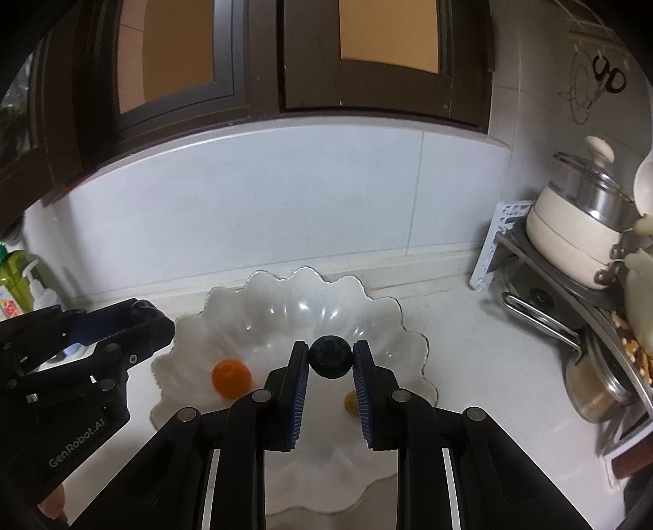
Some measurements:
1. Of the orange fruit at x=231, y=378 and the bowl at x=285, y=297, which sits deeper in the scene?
bowl
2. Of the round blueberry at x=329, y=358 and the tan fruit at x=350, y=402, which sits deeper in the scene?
tan fruit
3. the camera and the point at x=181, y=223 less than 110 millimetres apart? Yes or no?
no
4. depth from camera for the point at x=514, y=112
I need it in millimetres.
253
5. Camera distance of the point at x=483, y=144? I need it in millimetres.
280
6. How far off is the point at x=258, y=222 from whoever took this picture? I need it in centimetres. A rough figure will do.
30
